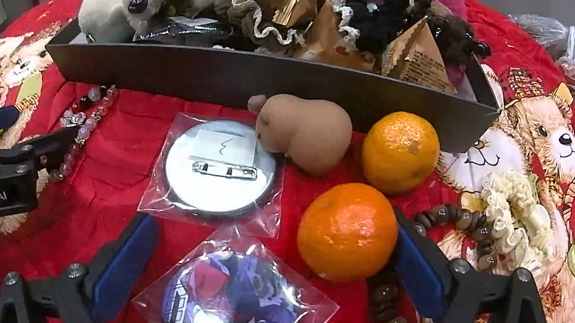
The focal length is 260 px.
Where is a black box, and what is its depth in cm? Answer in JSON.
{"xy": [232, 76], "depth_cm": 13.1}
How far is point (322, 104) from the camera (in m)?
0.11
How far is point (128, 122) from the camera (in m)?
0.15
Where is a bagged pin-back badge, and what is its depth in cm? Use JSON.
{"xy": [219, 170], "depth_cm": 12.2}
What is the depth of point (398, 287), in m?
0.09
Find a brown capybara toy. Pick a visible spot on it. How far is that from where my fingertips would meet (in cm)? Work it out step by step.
Where the fingertips would meet: pixel (270, 208), depth ~ 12.9 cm
Brown capybara toy: pixel (304, 132), depth ~ 10.9 cm
Forward = object depth - fingertip depth = 10.9 - 12.9 = -2.0 cm
Right of the fingertips ~ 1.4 cm
Down from the fingertips ~ -3.8 cm
Straight-line distance = sqrt(forward**2 + right**2 + down**2) = sqrt((-2.0)**2 + 1.4**2 + (-3.8)**2) = 4.5 cm
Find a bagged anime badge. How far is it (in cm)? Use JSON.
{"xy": [232, 312], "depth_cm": 8.4}
